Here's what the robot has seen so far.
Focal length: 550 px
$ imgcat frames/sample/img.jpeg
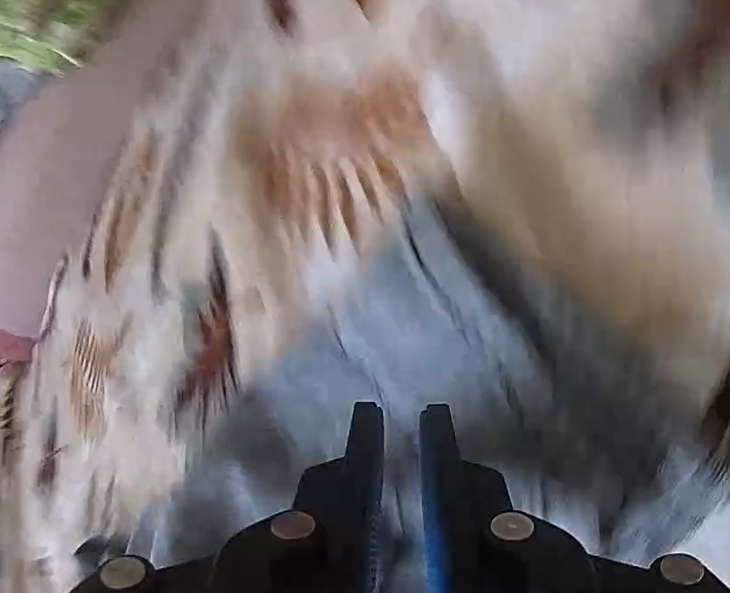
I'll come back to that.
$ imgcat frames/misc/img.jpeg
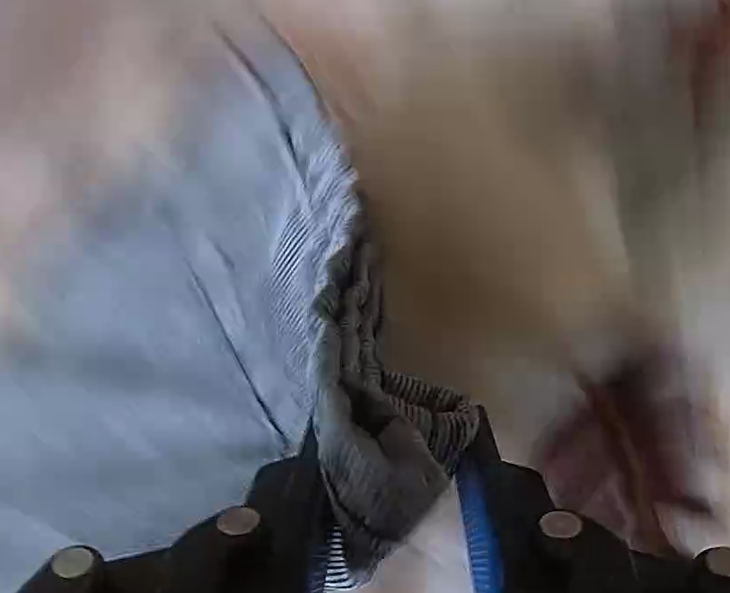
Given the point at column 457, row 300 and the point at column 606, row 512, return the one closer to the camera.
the point at column 606, row 512
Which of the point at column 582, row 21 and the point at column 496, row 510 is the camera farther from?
the point at column 582, row 21
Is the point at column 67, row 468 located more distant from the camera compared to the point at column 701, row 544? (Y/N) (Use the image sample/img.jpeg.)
Y
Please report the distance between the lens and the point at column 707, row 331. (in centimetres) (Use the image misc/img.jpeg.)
13.0 cm
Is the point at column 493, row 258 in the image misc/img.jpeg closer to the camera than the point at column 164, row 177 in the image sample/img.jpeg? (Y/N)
Y
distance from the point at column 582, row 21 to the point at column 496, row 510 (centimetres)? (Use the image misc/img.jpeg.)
18.5 cm
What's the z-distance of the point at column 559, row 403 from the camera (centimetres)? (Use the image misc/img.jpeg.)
14.4 cm
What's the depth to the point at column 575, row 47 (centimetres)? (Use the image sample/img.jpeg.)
20.7 cm
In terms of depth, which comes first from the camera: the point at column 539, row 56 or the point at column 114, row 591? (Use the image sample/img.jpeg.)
the point at column 114, row 591
